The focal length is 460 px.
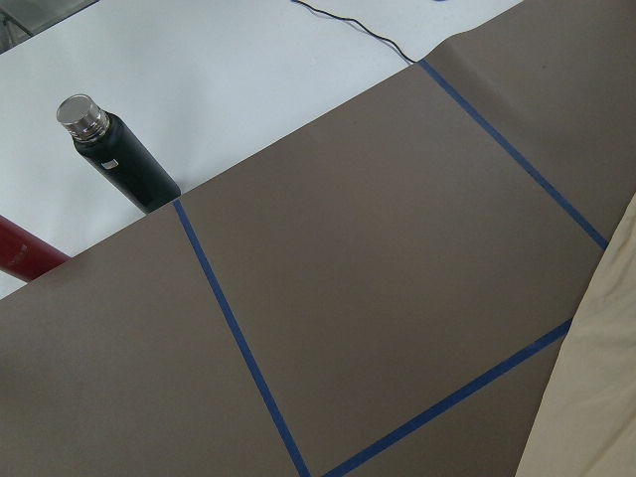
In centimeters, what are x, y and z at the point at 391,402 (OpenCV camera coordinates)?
(7.5, 16.8, 48.0)

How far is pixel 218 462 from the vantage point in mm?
486

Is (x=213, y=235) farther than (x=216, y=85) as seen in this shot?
No

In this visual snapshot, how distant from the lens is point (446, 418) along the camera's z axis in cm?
46.5

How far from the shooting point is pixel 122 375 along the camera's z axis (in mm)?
546

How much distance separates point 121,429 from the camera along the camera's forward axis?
51.9 centimetres

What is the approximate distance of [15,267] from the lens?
64.4 centimetres

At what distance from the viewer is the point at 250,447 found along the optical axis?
0.486 m

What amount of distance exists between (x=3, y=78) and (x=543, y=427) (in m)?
1.172

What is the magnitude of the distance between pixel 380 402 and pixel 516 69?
476 mm

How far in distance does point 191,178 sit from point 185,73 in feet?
0.822

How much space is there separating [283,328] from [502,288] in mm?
249

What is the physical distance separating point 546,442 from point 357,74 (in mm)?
633

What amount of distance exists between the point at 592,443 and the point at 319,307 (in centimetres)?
29.9

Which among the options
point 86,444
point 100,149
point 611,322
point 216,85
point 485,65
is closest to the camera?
point 611,322

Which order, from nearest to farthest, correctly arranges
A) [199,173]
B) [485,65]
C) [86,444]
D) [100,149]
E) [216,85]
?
[86,444] < [100,149] < [485,65] < [199,173] < [216,85]

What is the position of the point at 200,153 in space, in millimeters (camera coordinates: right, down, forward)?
(-204, -152, 799)

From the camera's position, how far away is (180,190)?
2.507 feet

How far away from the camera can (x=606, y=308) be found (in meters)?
0.478

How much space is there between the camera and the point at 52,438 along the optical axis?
0.529 m

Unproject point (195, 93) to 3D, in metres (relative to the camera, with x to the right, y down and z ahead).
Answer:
(-0.230, -0.276, 0.865)

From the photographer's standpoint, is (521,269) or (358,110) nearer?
(521,269)

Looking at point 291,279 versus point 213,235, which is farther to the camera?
point 213,235
